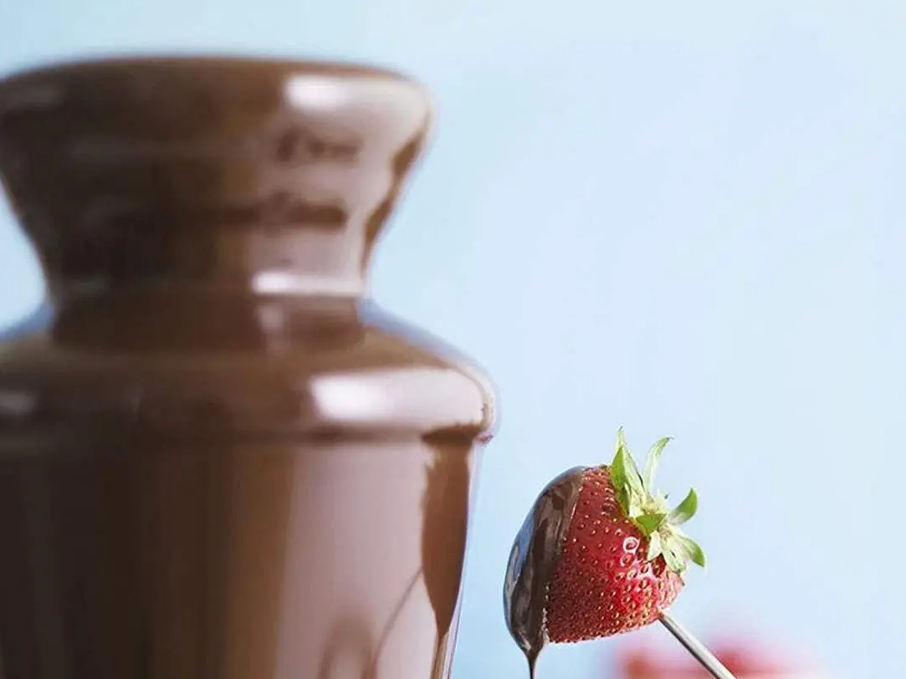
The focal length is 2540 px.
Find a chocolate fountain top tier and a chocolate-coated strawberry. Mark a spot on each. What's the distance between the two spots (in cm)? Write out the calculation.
Chocolate fountain top tier: pixel (204, 166), depth ≈ 45.8 cm
Chocolate-coated strawberry: pixel (596, 555), depth ≈ 50.6 cm
Difference in the image plane ≈ 10.2 cm
Depth difference = 50.6 − 45.8 = 4.8 cm
Straight-line distance = √(difference in the image plane² + depth difference²) = √(10.2² + 4.8²) = 11.3 cm
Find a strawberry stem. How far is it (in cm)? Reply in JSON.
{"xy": [654, 507], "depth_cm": 51.1}
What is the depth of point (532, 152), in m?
0.612
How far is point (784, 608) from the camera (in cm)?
61.9
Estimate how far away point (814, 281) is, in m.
0.622
